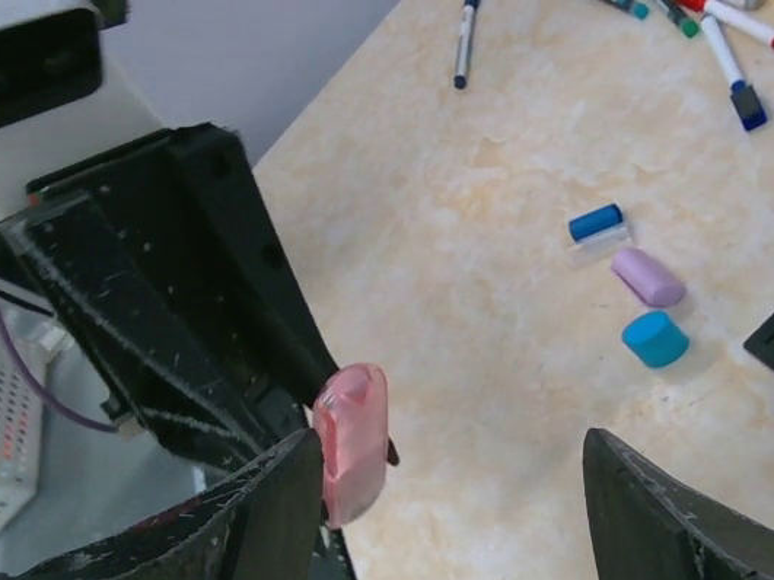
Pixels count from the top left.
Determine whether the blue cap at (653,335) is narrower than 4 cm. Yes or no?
Yes.
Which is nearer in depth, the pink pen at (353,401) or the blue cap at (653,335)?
Going with the pink pen.
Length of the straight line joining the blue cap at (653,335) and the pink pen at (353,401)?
The distance is about 200 mm.
